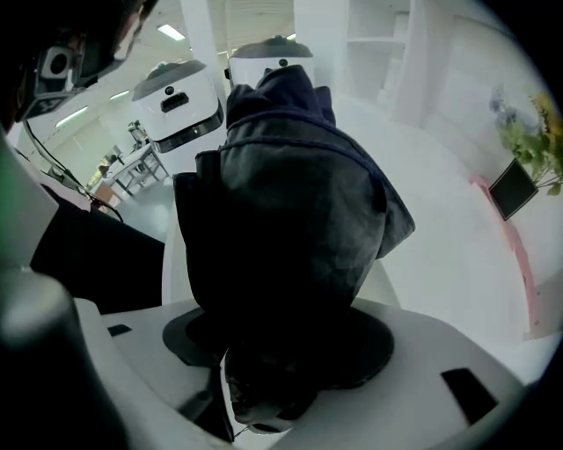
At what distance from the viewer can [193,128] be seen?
0.556m

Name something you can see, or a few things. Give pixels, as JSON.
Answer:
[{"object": "folded black umbrella", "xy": [282, 203]}]

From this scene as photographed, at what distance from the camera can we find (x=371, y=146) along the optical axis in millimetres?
202

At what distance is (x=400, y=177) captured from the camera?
0.155 meters

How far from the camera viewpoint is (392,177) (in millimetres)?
156
